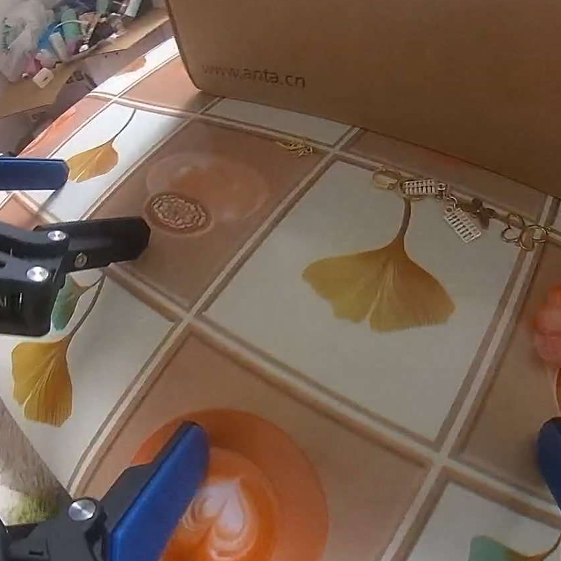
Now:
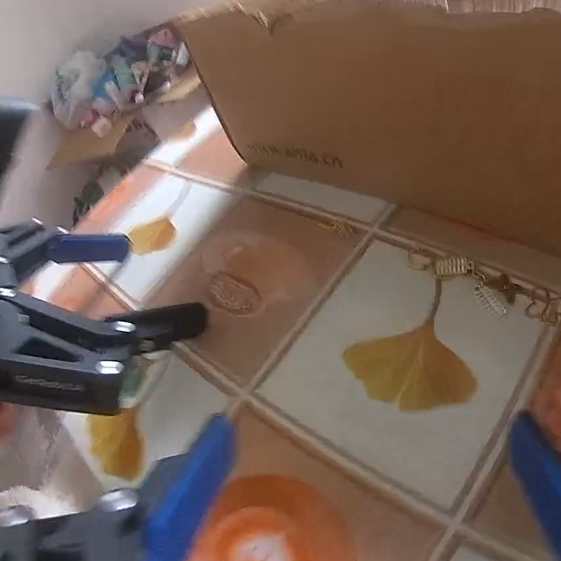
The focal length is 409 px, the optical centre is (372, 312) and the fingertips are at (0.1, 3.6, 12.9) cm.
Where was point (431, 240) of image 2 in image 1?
[397, 163]
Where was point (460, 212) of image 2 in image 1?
[430, 137]
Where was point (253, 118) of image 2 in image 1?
[215, 36]
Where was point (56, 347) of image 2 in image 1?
out of view
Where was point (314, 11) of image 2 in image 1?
out of view
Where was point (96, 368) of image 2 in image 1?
[21, 275]
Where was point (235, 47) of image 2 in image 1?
out of view
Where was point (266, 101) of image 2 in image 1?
[234, 15]
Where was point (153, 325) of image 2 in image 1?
[88, 239]
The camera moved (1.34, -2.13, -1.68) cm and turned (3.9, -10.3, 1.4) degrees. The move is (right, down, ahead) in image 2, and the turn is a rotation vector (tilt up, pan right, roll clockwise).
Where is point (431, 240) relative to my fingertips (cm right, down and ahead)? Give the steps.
Same point in image 1: (397, 163)
Lens distortion: too large to triangulate
Depth ≈ 19.0 cm
Right of the camera = (x - centre x) × depth / focal length = (431 - 372) × 19.0 / 409 = 2.7 cm
Down from the camera = (y - centre y) × depth / focal length = (240 - 312) × 19.0 / 409 = -3.3 cm
Offset = (right, down, depth) - fingertips = (2.7, -3.3, 19.0) - (0.1, 3.6, 12.9) = (2.6, -6.9, 6.1) cm
Between the fingers? no
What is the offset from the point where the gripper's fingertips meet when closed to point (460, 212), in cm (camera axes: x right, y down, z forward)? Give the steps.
Same point in image 1: (430, 137)
Lens distortion: too large to triangulate
Depth ≈ 18.5 cm
Right of the camera ≈ 4.2 cm
Down from the camera ≈ -4.7 cm
Offset = (right, down, depth) - fingertips = (4.2, -4.7, 18.5) - (0.1, 3.6, 12.9) = (4.1, -8.3, 5.6) cm
Between the fingers? no
